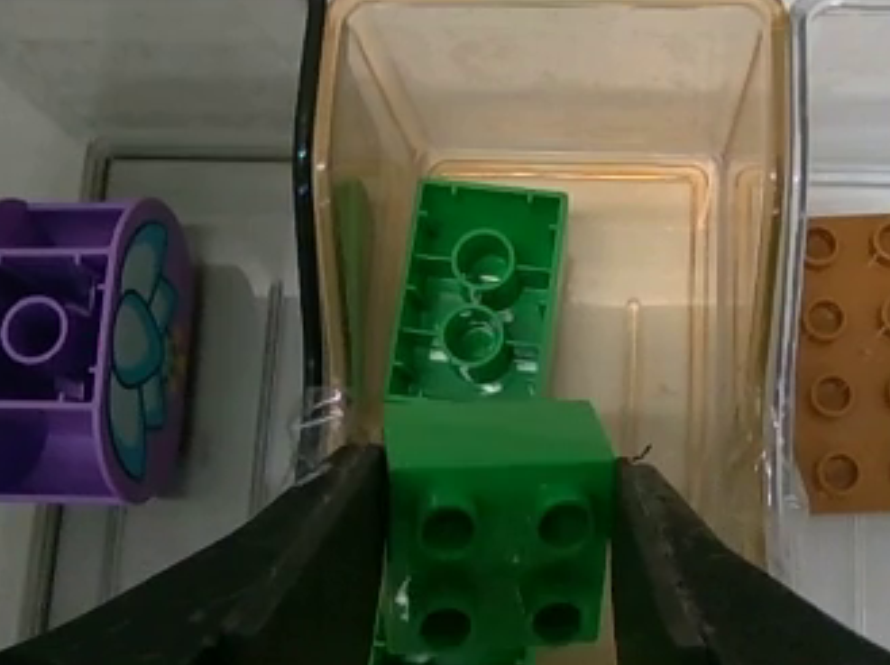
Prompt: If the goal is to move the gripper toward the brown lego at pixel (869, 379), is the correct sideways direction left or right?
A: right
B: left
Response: A

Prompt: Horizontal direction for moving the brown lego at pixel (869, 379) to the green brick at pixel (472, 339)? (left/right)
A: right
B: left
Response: B

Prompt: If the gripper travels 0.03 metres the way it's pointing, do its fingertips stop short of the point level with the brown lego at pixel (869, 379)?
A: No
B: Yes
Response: B

